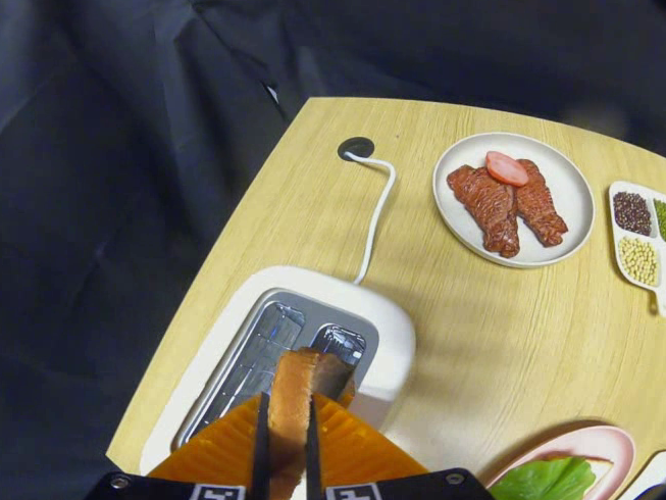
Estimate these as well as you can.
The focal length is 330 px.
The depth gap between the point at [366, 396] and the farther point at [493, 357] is 134 mm.
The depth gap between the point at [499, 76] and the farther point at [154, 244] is 256 mm.
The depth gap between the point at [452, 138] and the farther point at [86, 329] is 140 mm.
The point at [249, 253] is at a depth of 434 mm.
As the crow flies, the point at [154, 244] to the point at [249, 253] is 444 mm.
